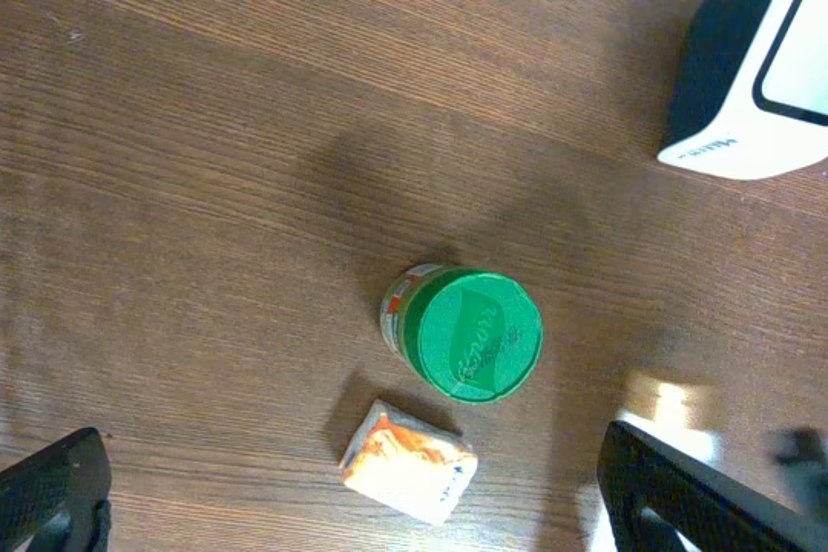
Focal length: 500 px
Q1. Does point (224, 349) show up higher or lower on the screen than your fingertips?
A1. higher

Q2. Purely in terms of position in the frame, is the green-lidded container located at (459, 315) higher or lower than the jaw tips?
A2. higher

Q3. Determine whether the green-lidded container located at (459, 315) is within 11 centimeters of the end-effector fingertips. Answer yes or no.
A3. no

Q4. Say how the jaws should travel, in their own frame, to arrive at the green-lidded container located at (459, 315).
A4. right: 5.0 centimeters; down: 5.1 centimeters; forward: 13.8 centimeters

